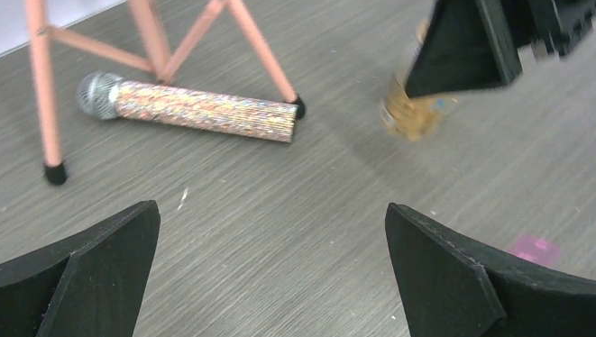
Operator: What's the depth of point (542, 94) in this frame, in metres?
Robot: 0.444 metres
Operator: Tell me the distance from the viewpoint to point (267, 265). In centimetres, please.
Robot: 33.6 centimetres
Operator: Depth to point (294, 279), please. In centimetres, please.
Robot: 33.0 centimetres
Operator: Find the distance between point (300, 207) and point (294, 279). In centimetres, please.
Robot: 6.8 centimetres
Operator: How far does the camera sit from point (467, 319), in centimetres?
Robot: 9.0 centimetres
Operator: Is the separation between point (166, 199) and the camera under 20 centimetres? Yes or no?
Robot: no
